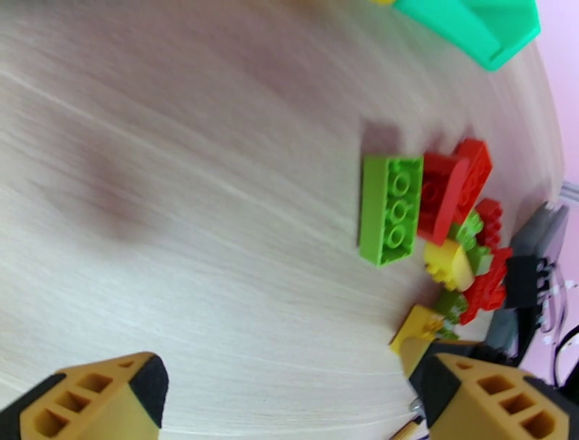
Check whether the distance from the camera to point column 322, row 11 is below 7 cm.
Nope

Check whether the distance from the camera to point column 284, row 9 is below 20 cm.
Yep

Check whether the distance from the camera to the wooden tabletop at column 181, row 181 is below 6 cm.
Nope

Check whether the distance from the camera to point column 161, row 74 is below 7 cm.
Nope

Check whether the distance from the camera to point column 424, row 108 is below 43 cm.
Yep

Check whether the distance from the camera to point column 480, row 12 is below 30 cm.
Yep

